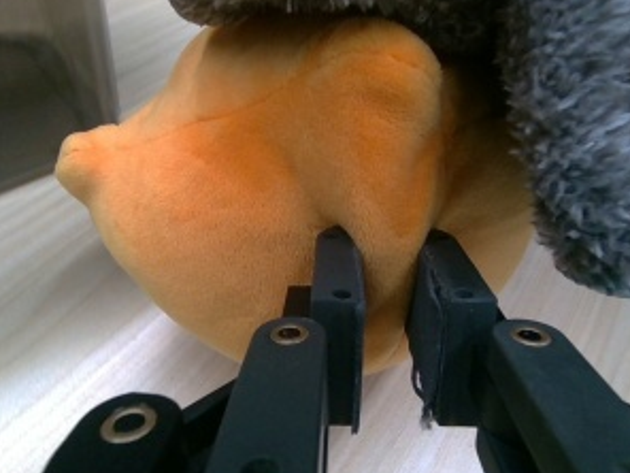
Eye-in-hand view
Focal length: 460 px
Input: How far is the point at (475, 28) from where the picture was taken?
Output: 10.0 centimeters, roughly.
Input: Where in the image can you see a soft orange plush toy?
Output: (264, 209)
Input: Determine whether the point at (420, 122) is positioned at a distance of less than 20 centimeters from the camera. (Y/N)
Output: Y
